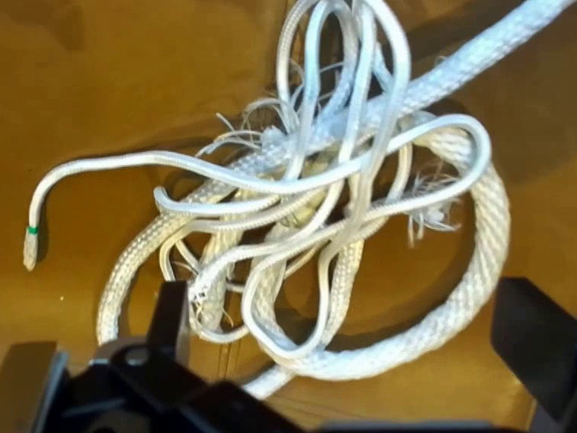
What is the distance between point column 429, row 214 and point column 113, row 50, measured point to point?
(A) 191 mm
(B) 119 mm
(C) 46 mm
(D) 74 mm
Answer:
(A) 191 mm
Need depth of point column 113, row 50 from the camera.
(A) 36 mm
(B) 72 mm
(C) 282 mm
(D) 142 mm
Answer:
(C) 282 mm
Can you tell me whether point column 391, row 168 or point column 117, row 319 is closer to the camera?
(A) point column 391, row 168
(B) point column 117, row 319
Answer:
(A) point column 391, row 168
